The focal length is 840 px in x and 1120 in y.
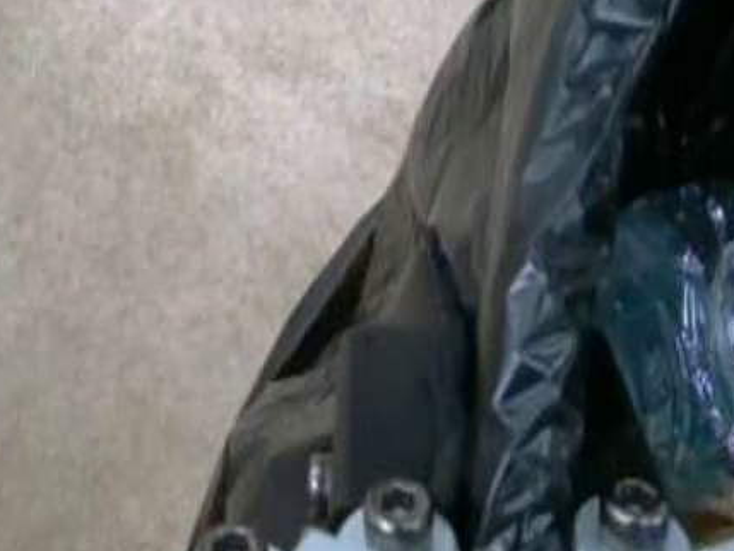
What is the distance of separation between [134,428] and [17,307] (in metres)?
0.106

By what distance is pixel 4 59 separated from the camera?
69.4 cm

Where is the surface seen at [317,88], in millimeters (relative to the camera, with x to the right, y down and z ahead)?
(-47, -134, 804)

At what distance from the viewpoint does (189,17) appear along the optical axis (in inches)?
31.22

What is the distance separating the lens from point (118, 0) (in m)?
0.772

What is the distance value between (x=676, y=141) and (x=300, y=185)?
22.00 inches

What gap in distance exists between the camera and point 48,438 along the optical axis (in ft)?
1.790

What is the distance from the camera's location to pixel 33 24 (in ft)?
2.369

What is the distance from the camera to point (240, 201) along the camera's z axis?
70.0cm

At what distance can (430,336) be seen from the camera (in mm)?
116

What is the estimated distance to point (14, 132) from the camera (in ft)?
2.164

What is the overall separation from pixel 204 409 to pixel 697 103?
1.510ft

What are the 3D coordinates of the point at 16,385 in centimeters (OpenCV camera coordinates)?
(-23.2, 5.5, 55.5)

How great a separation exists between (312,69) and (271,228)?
0.565 ft

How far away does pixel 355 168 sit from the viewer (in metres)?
0.764

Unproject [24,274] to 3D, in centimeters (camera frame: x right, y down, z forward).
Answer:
(-24.4, 0.0, 60.0)
